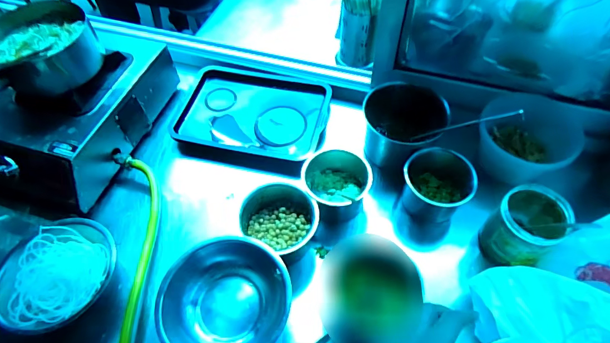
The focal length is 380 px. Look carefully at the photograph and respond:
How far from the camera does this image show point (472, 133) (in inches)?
28.52

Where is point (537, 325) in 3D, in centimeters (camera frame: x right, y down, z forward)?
(30.2, 20.0, 49.0)

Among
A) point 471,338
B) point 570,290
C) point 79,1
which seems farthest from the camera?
point 79,1

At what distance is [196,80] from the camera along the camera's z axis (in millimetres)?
894

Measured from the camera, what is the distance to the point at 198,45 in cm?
87.0

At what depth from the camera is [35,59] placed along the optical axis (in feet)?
2.172

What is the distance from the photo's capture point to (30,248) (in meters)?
0.628

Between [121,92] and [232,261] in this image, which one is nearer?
[232,261]

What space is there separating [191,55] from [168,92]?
103 mm

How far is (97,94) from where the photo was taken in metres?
0.726

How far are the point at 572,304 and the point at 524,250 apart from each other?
0.108 meters

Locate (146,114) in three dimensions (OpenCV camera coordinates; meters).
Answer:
(-0.332, -0.118, 0.790)

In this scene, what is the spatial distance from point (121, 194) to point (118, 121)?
140 millimetres

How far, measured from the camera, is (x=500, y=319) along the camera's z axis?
51.5cm

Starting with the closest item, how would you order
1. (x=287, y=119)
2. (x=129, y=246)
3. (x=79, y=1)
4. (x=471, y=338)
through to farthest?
1. (x=471, y=338)
2. (x=129, y=246)
3. (x=287, y=119)
4. (x=79, y=1)

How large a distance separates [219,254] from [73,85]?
451mm

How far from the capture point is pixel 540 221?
628 millimetres

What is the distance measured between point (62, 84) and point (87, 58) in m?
0.067

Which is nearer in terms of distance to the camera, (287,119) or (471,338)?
(471,338)

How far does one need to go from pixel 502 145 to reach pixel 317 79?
410 mm

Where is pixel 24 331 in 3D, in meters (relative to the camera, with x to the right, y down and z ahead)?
(-0.407, 0.231, 0.546)

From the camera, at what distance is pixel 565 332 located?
0.469 meters

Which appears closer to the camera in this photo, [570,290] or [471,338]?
[570,290]
